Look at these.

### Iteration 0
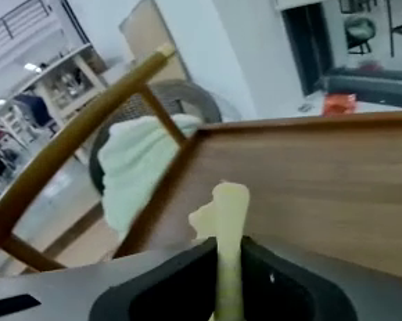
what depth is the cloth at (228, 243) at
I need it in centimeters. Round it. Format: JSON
{"value_cm": 10}
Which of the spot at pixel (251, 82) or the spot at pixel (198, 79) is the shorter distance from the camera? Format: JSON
{"value": "spot at pixel (251, 82)"}
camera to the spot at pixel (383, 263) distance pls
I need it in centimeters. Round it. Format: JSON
{"value_cm": 10}

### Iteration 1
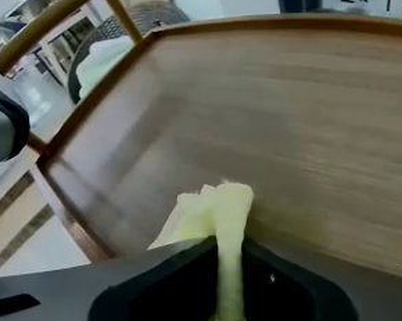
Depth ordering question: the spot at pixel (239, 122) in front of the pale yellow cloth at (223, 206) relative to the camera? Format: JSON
{"value": false}
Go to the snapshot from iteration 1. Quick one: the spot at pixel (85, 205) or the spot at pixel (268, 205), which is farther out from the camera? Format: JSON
{"value": "spot at pixel (85, 205)"}
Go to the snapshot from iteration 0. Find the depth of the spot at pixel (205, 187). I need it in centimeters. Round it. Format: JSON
{"value_cm": 24}
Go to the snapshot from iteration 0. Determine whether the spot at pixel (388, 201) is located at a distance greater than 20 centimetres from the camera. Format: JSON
{"value": false}
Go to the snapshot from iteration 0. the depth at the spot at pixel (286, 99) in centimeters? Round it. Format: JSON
{"value_cm": 67}
